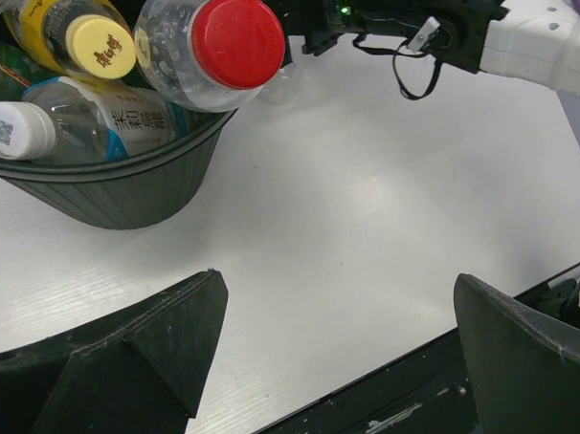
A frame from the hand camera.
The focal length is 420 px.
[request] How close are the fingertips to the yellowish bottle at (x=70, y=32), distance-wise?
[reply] 18.6 cm.
